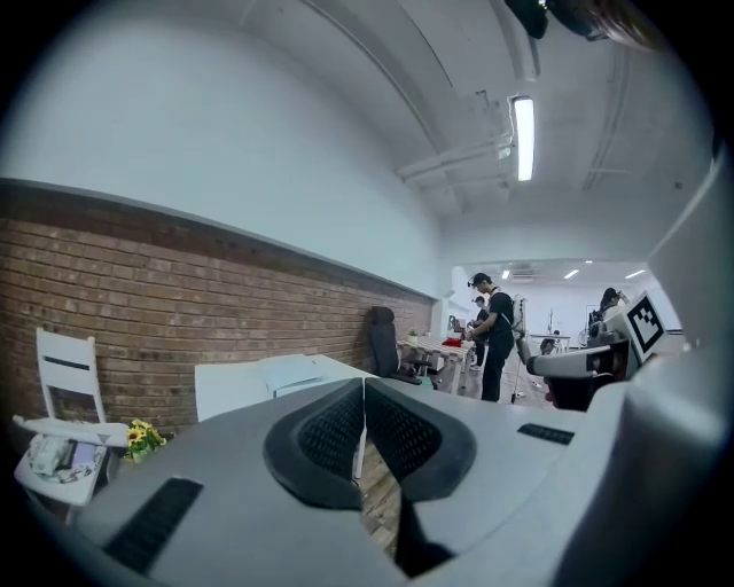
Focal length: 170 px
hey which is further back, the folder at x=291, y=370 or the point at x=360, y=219 the point at x=360, y=219
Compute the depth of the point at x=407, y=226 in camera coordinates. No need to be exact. roughly 2.0 meters
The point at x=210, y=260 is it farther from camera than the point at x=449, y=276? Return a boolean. false
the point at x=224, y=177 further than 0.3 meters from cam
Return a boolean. true
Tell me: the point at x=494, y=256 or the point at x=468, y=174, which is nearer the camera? the point at x=468, y=174
